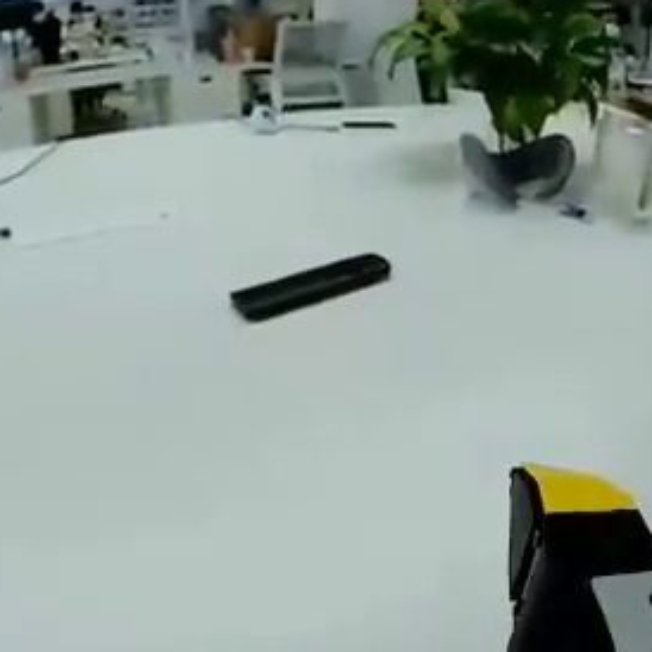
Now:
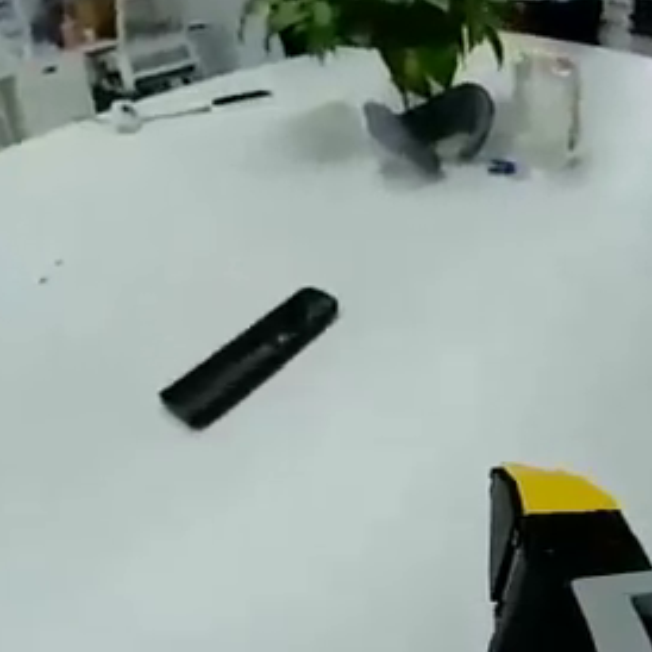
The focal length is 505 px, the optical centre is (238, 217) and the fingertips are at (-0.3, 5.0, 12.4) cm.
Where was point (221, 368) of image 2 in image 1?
[284, 287]
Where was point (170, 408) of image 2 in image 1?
[234, 303]
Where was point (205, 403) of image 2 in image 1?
[264, 305]
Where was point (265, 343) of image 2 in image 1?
[325, 279]
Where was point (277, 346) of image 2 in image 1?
[334, 283]
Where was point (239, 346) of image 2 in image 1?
[303, 277]
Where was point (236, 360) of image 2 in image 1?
[298, 285]
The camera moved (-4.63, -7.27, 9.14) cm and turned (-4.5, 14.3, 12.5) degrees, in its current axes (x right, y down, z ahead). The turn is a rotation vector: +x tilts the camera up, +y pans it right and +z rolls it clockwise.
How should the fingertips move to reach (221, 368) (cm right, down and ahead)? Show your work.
In image 1: (284, 287)
Lens distortion: small
Corrected for the turn = (284, 287) rotated by (4.5, -14.3, -12.5) degrees = (168, 249)
Parallax in y = 249 - 368 = -119 px
Pixels from centre = 249 - 217 = 32 px
Depth = (focal length * move down - pixels from centre * move ahead) / parallax = (505 * (-7.27) - 32 * 9.14) / (-119) = (-3671.35 - 292.48) / (-119) = -3963.83 / (-119) = 33.3 cm
Right of the camera ~ -1.1 cm
Down from the camera ~ 10.3 cm
From the fingertips = (right, down, depth) - fingertips = (-1.1, 10.3, 33.3) - (-0.3, 5.0, 12.4) = (-0.8, 5.3, 20.9) cm
Between the fingers? no
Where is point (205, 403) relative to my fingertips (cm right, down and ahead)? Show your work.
In image 1: (264, 305)
Lens distortion: small
Corrected for the turn = (264, 305) rotated by (4.5, -14.3, -12.5) degrees = (152, 272)
Parallax in y = 272 - 403 = -131 px
Pixels from centre = 272 - 217 = 55 px
Depth = (focal length * move down - pixels from centre * move ahead) / parallax = (505 * (-7.27) - 55 * 9.14) / (-131) = (-3671.35 - 502.7) / (-131) = -4174.05 / (-131) = 31.9 cm
Right of the camera ~ -2.1 cm
Down from the camera ~ 12.3 cm
From the fingertips = (right, down, depth) - fingertips = (-2.1, 12.3, 31.9) - (-0.3, 5.0, 12.4) = (-1.8, 7.3, 19.5) cm
Between the fingers? no
